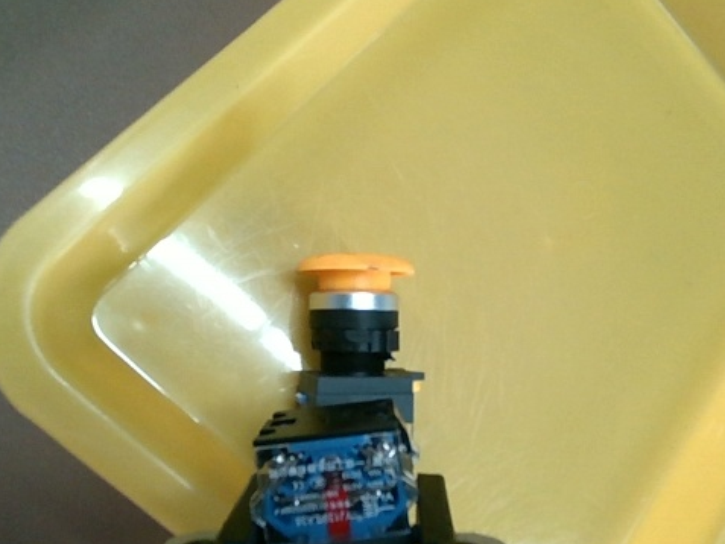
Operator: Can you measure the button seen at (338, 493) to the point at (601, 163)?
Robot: 19.9 cm.
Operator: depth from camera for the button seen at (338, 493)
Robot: 12.8 cm.
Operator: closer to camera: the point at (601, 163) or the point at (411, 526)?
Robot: The point at (411, 526).
